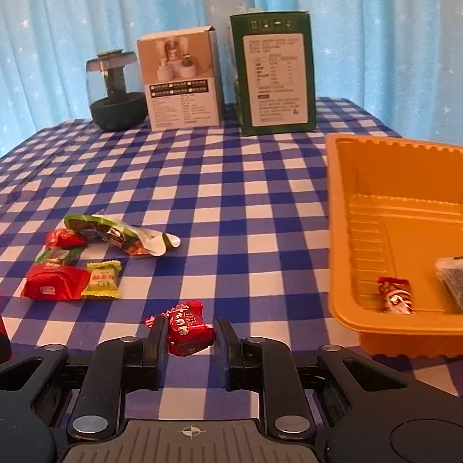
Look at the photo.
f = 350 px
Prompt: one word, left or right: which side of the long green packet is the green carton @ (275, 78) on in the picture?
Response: right

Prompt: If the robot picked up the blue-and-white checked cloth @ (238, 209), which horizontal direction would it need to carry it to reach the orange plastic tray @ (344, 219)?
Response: right

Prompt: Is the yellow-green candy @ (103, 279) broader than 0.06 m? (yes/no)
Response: No

